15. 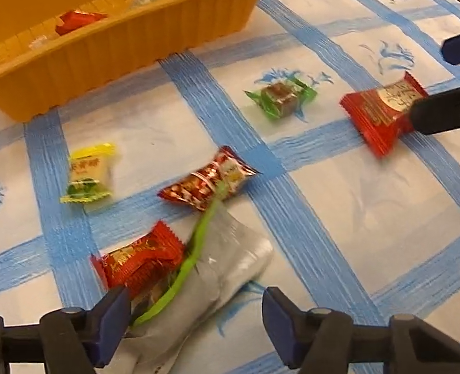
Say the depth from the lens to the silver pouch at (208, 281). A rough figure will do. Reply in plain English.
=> From the lens, the silver pouch at (208, 281) is about 0.18 m away.
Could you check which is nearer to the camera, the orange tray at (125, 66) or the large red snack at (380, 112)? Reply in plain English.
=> Of the orange tray at (125, 66) and the large red snack at (380, 112), the lower depth value goes to the large red snack.
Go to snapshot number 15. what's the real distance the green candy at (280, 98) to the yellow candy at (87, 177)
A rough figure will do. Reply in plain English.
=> As the crow flies, the green candy at (280, 98) to the yellow candy at (87, 177) is 0.13 m.
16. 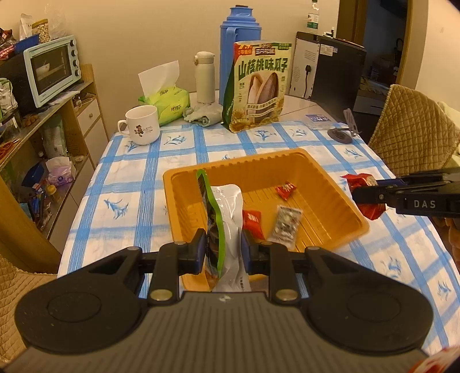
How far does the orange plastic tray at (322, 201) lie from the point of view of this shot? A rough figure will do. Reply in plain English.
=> The orange plastic tray at (322, 201) is at a depth of 0.35 m.
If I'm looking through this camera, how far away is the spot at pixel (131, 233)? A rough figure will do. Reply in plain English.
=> The scene depth at the spot at pixel (131, 233) is 0.33 m.
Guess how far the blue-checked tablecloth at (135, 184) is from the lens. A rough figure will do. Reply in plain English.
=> From where the picture was taken, the blue-checked tablecloth at (135, 184) is about 0.42 m away.
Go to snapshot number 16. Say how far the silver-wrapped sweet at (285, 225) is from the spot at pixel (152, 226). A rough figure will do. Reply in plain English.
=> In the real scene, the silver-wrapped sweet at (285, 225) and the spot at pixel (152, 226) are separated by 0.22 m, point to point.
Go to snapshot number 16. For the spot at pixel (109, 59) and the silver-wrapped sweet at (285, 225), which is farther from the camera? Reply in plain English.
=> Of the spot at pixel (109, 59) and the silver-wrapped sweet at (285, 225), the camera is farther from the spot at pixel (109, 59).
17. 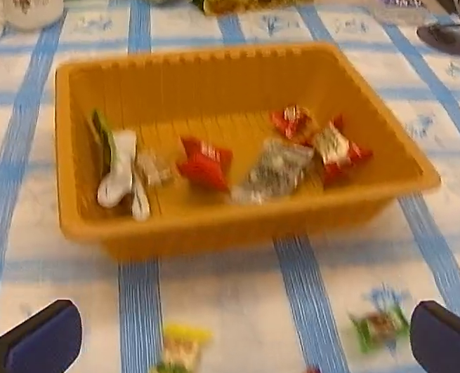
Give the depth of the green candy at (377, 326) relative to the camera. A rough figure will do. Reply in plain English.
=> The range from the camera to the green candy at (377, 326) is 0.34 m.
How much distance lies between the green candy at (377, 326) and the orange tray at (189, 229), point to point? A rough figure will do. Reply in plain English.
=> Going straight from the green candy at (377, 326) to the orange tray at (189, 229) covers 0.14 m.
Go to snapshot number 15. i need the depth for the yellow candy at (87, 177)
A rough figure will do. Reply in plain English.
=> Seen from the camera, the yellow candy at (87, 177) lies at a depth of 0.21 m.
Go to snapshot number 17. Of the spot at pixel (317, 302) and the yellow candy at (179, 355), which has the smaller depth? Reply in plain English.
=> Checking the spot at pixel (317, 302) against the yellow candy at (179, 355), the one with less depth is the yellow candy at (179, 355).
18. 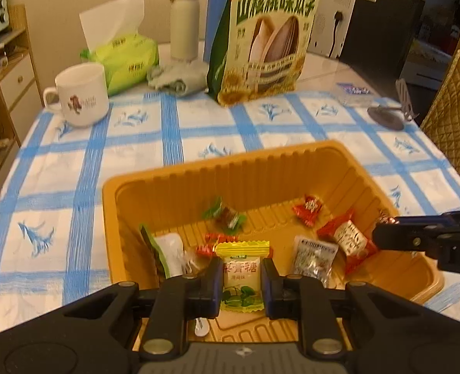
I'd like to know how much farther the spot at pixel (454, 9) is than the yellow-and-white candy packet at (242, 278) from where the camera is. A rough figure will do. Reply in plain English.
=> From the viewpoint, the spot at pixel (454, 9) is farther than the yellow-and-white candy packet at (242, 278) by approximately 2.67 m.
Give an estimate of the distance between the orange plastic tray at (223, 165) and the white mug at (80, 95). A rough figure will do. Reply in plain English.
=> The vector from the orange plastic tray at (223, 165) to the white mug at (80, 95) has a length of 0.26 m.
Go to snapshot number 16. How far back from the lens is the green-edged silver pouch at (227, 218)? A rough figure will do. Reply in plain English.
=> The distance from the camera to the green-edged silver pouch at (227, 218) comes out to 0.14 m.
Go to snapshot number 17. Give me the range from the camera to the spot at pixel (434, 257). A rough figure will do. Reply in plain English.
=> The distance between the lens and the spot at pixel (434, 257) is 0.40 m.
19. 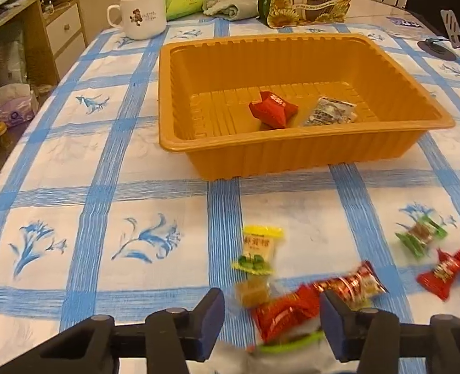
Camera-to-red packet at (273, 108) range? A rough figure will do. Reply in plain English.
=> Seen from the camera, the red packet at (273, 108) lies at a depth of 0.35 m.
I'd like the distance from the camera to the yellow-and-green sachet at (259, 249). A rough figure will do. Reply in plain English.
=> Along the camera's viewing axis, the yellow-and-green sachet at (259, 249) is 0.25 m out.
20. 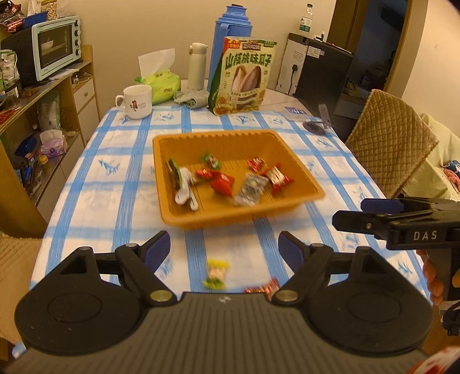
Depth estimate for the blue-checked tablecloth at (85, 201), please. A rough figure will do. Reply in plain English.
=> In this image, the depth of the blue-checked tablecloth at (85, 201) is roughly 0.34 m.
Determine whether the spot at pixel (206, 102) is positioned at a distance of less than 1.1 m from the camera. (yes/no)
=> Yes
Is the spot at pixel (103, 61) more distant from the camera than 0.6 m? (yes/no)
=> Yes
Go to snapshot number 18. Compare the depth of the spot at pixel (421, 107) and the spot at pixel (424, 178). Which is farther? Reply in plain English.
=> Between the spot at pixel (421, 107) and the spot at pixel (424, 178), the more distant from the lens is the spot at pixel (421, 107).
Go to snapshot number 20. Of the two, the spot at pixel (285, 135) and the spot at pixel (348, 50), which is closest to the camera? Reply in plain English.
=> Of the spot at pixel (348, 50) and the spot at pixel (285, 135), the one nearer the lens is the spot at pixel (285, 135).
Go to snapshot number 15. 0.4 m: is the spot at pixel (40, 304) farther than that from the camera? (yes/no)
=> No
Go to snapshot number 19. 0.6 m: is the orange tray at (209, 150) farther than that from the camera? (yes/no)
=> No
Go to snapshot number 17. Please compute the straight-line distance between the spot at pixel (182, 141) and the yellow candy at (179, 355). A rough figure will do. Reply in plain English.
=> The real-world distance between the spot at pixel (182, 141) and the yellow candy at (179, 355) is approximately 0.20 m.
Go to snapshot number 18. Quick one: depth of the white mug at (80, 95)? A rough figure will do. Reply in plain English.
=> Looking through the camera, the white mug at (80, 95) is about 0.38 m away.
